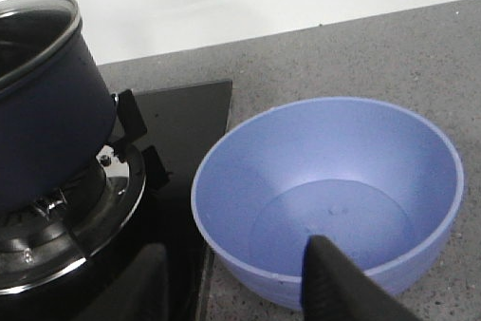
Q1. How far forward along the gripper's axis does the light-blue bowl seen at x=358, y=171 sit relative to the gripper's fingertips? I need it in inches.
A1. 7.8in.

Q2. Relative to the hand, does the light-blue bowl seen at x=358, y=171 fall on the left or right?
A2. Right.

